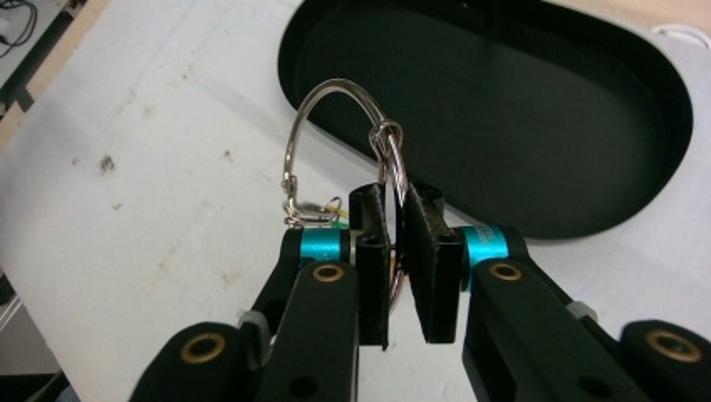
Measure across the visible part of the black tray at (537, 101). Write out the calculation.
Real span ≈ 29.9 cm
Opposite edges: (286, 35), (675, 165)
Span in pixels = √((675 − 286)² + (165 − 35)²) = 410 px
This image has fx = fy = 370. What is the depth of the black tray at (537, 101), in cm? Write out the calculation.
Distance from the camera = focal length × real span ÷ span in pixels = 370 × 29.9 ÷ 410 = 27.0 cm
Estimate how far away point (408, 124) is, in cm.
29.0
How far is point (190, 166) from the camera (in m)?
0.354
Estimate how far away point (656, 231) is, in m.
0.222
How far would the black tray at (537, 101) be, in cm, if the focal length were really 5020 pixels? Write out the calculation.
Distance from the camera = focal length × real span ÷ span in pixels = 5020 × 29.9 ÷ 410 = 366.1 cm
